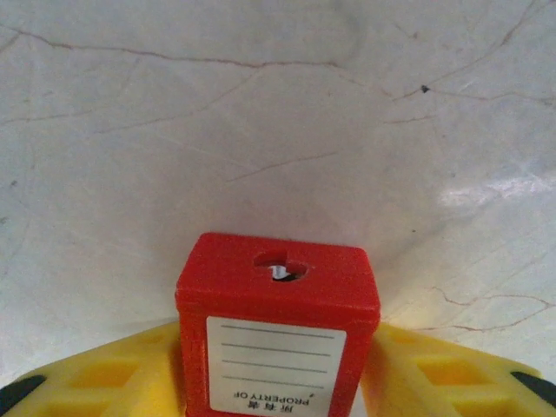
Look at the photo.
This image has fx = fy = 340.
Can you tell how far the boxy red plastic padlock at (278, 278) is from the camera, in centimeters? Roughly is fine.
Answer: 7 centimeters
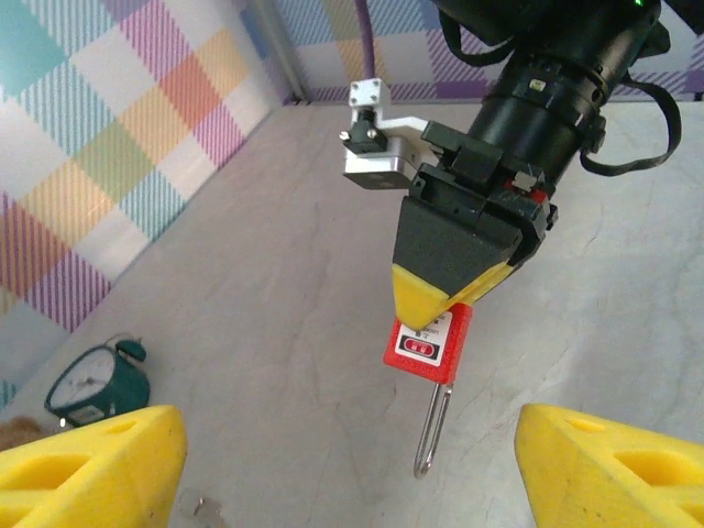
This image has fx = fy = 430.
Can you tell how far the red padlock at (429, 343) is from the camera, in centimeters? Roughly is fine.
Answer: 24 centimeters
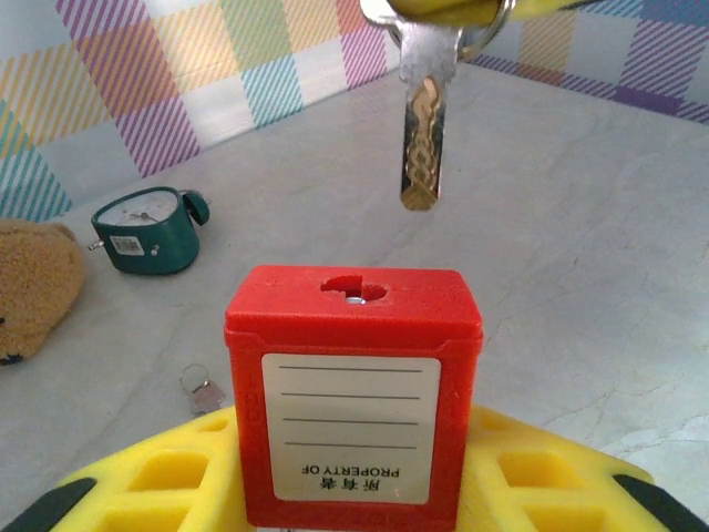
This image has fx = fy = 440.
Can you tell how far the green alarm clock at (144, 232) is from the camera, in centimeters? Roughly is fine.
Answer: 38 centimeters
